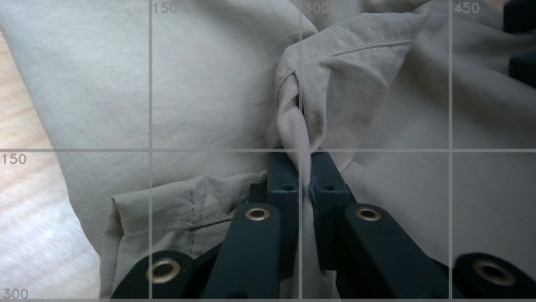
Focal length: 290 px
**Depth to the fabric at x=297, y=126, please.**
9.6 cm

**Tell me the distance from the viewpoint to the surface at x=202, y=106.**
11.4 cm

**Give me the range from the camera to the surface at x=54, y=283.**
9.0 cm

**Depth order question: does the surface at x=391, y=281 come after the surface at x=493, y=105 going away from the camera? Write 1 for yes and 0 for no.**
0

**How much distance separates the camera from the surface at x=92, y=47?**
11.3 cm

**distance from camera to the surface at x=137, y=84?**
11.1 cm

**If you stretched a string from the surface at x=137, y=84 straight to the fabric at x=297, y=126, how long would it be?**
6.5 cm

